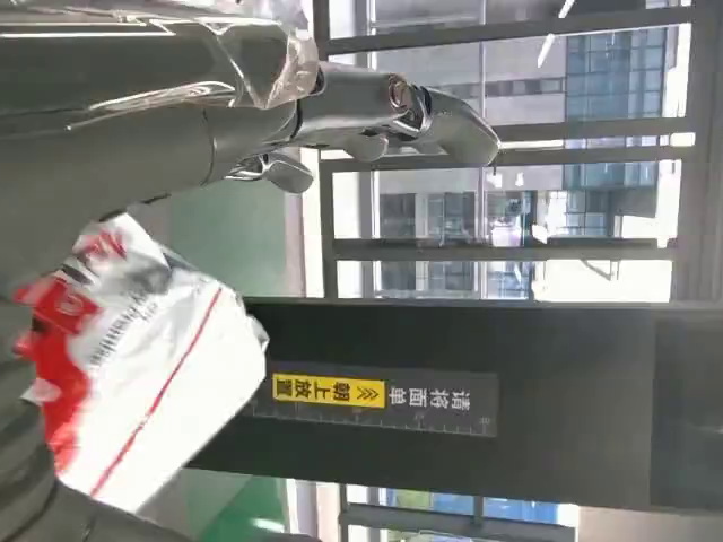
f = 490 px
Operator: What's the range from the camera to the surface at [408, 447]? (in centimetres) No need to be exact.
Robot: Roughly 36cm.
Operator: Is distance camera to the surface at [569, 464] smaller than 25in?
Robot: Yes.
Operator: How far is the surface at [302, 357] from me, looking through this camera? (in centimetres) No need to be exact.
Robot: Roughly 38cm.
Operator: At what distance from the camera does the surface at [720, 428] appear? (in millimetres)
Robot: Roughly 305mm.
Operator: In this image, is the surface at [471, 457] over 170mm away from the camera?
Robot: Yes.
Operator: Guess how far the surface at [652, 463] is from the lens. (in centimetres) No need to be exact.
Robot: Roughly 32cm.
